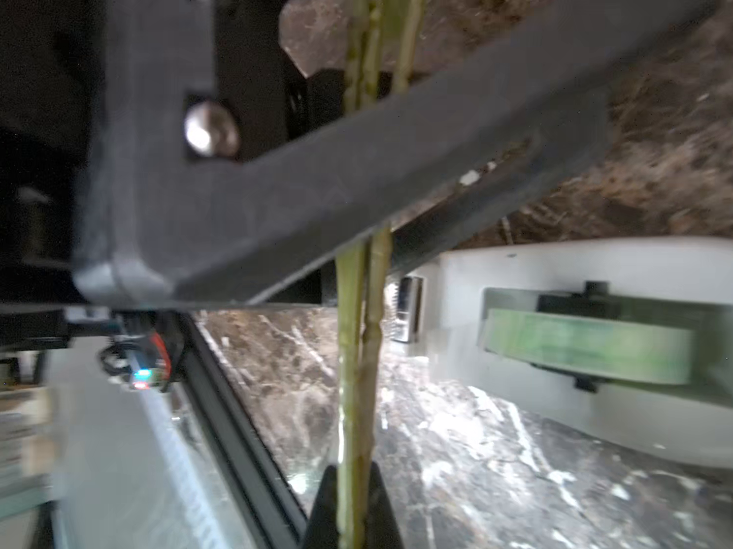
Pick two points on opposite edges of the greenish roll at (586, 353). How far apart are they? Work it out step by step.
True size ≈ 1.4 cm
Edges: (584, 373), (591, 318)
Apparent size = √((591 − 584)² + (373 − 318)²) = 55 px
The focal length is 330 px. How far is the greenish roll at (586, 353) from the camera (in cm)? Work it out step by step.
Distance = focal length × true size / apparent size = 330 × 1.4 / 55 = 8.4 cm
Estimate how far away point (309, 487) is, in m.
0.223
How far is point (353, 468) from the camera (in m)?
0.070
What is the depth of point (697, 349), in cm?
8.7
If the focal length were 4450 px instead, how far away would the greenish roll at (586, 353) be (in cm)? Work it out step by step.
Distance = focal length × true size / apparent size = 4450 × 1.4 / 55 = 113.3 cm
